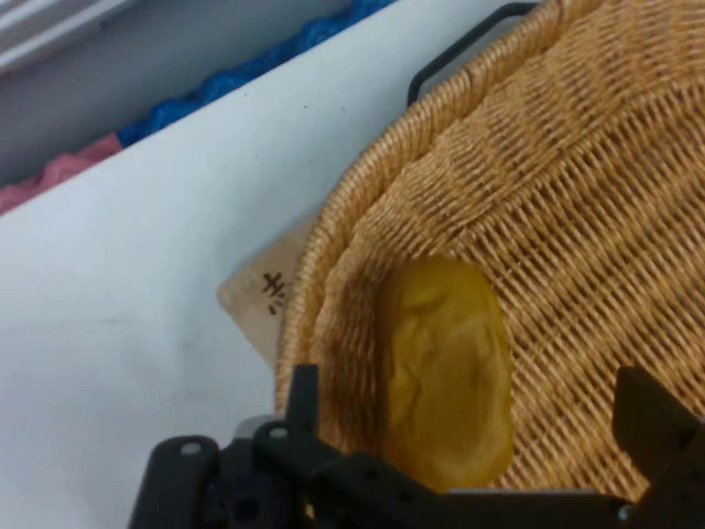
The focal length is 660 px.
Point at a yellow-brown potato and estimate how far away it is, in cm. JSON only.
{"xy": [445, 370], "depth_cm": 24.4}
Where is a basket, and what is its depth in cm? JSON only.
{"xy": [594, 165], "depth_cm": 31.3}
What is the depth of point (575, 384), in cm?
29.5
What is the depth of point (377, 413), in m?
0.263
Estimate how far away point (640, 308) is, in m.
0.302
